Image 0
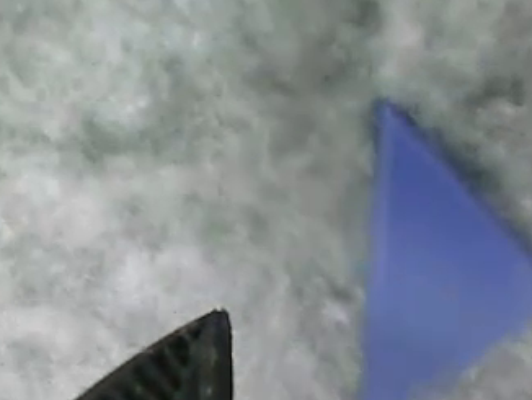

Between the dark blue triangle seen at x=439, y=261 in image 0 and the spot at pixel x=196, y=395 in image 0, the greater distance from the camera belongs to the dark blue triangle seen at x=439, y=261 in image 0.
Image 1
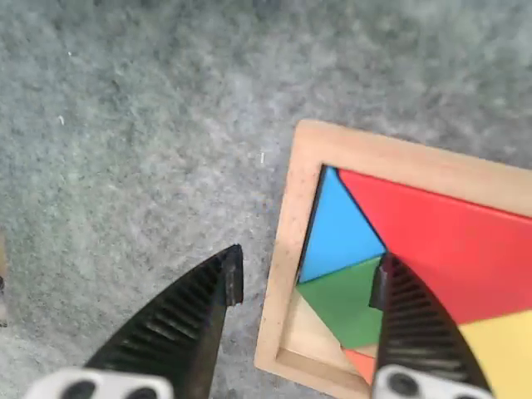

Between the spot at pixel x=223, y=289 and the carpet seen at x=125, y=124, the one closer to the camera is the spot at pixel x=223, y=289.
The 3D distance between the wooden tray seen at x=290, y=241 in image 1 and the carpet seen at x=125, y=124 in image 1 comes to 8.0cm.
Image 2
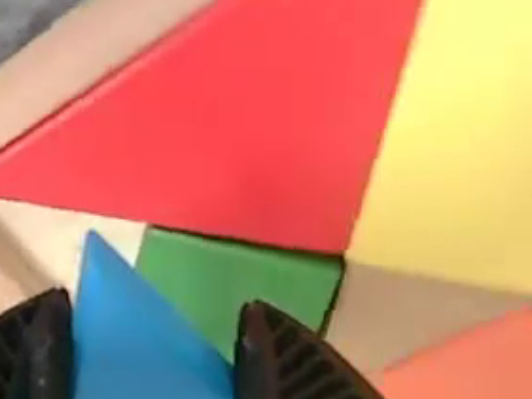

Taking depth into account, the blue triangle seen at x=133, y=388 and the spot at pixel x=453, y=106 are 7.2cm apart.
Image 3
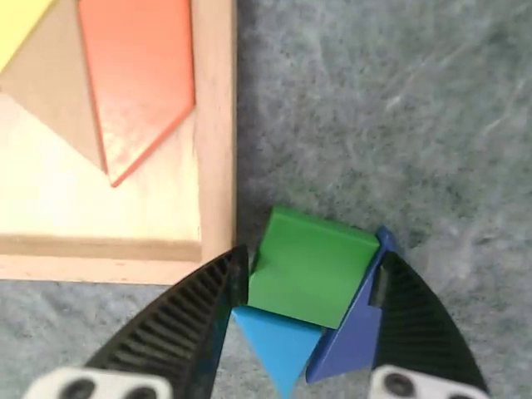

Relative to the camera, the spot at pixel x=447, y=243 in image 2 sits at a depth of 16.7cm.
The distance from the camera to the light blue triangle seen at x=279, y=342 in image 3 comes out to 14.1cm.
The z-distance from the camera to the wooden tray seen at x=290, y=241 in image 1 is 15.0cm.
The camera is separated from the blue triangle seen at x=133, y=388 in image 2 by 12.8cm.
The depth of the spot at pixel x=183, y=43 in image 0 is 12.3cm.
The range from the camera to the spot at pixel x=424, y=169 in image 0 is 12.8cm.
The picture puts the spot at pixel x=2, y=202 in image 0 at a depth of 14.1cm.
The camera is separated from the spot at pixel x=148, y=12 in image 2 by 14.1cm.
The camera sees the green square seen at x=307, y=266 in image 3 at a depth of 12.7cm.
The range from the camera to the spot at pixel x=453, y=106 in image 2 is 15.4cm.
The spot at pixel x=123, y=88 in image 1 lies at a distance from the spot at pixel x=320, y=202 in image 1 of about 8.5cm.
